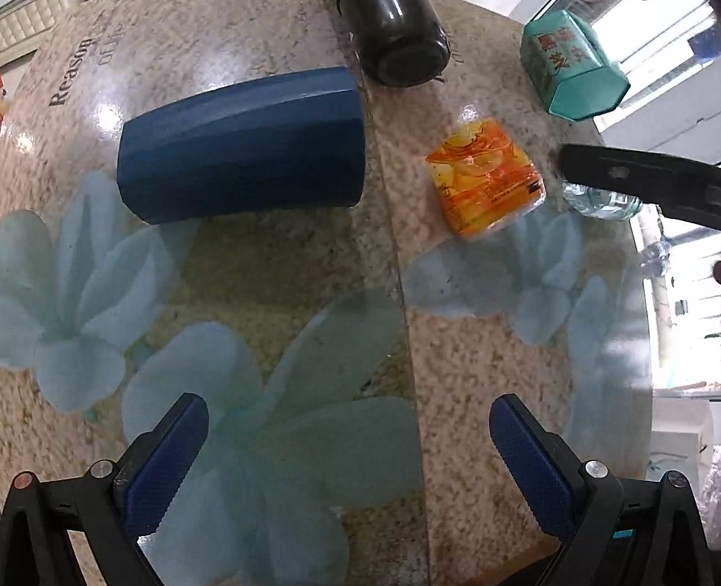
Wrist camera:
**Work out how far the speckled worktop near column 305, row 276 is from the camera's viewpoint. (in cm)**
18.4

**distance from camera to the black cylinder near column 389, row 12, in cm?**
16.5

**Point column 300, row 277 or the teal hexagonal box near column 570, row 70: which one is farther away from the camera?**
teal hexagonal box near column 570, row 70

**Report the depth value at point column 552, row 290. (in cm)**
23.5

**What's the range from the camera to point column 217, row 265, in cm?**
17.1

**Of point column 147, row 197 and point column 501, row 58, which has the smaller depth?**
point column 147, row 197

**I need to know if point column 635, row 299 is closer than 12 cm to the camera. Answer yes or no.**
no

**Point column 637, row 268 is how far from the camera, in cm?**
28.7

